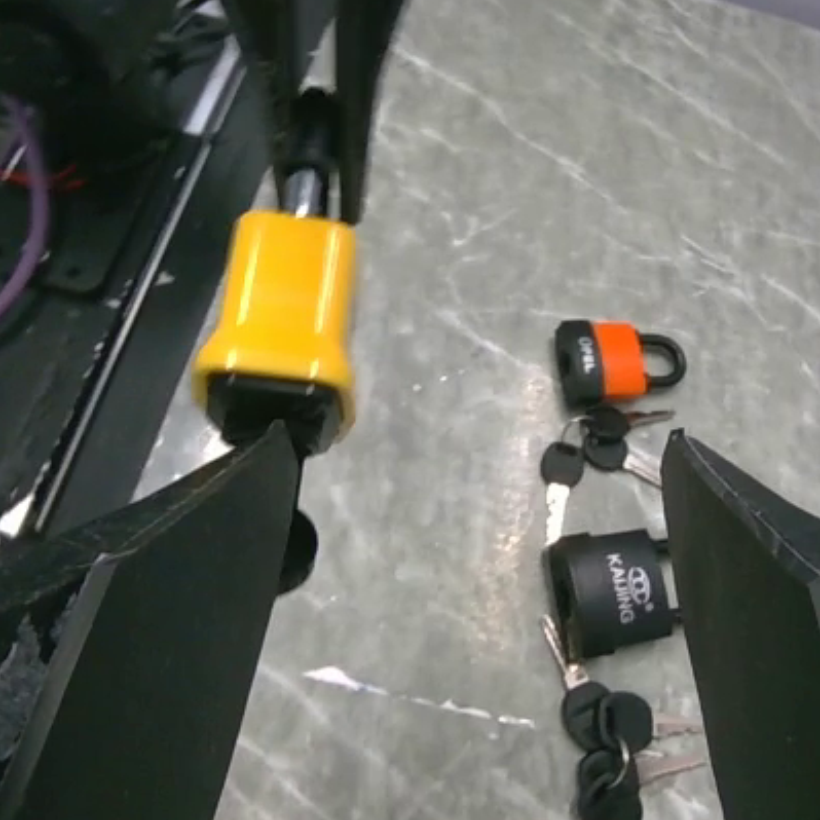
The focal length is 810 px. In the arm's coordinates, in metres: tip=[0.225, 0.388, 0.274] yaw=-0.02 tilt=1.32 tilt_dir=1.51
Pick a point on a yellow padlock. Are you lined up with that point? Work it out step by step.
Yellow padlock: pixel (274, 362)
Going straight down, the gripper lands at: (398, 627)
Offset right in the image ≈ -0.037 m
Offset up in the image ≈ 0.012 m
Image right, in the arm's axes = (cos(yaw), sin(yaw)) = (cos(-0.02), sin(-0.02)) = (1.000, -0.020)
Image up, in the arm's axes = (-sin(yaw), cos(yaw)) = (0.020, 1.000)
Move = offset right × image right + offset up × image up = -0.037 × (1.000, -0.020) + 0.012 × (0.020, 1.000) = (-0.037, 0.013) m
Target = tip + move = (0.225, 0.388) + (-0.037, 0.013) = (0.188, 0.401) m
Distance to move = √((-0.037)² + 0.013²) = 0.039 m
Lined up (within 0.02 m)? 0.039 ≥ 0.02, so no
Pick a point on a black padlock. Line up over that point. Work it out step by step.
Black padlock: pixel (607, 578)
Going straight down, the gripper lands at: (398, 627)
Offset right in the image ≈ 0.095 m
Offset up in the image ≈ 0.022 m
Image right, in the arm's axes = (cos(yaw), sin(yaw)) = (cos(-0.02), sin(-0.02)) = (1.000, -0.020)
Image up, in the arm's axes = (-sin(yaw), cos(yaw)) = (0.020, 1.000)
Move = offset right × image right + offset up × image up = 0.095 × (1.000, -0.020) + 0.022 × (0.020, 1.000) = (0.095, 0.020) m
Target = tip + move = (0.225, 0.388) + (0.095, 0.020) = (0.320, 0.408) m
Distance to move = √(0.095² + 0.020²) = 0.097 m
Lined up before the move (within 0.02 m)? 0.097 ≥ 0.02, so no
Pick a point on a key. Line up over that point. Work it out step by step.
Key: pixel (607, 455)
Going straight down, the gripper lands at: (398, 627)
Offset right in the image ≈ 0.104 m
Offset up in the image ≈ 0.090 m
Image right, in the arm's axes = (cos(yaw), sin(yaw)) = (cos(-0.02), sin(-0.02)) = (1.000, -0.020)
Image up, in the arm's axes = (-sin(yaw), cos(yaw)) = (0.020, 1.000)
Move = offset right × image right + offset up × image up = 0.104 × (1.000, -0.020) + 0.090 × (0.020, 1.000) = (0.106, 0.088) m
Target = tip + move = (0.225, 0.388) + (0.106, 0.088) = (0.331, 0.476) m
Distance to move = √(0.106² + 0.088²) = 0.138 m
Lined up before the move (within 0.02 m)? 0.138 ≥ 0.02, so no
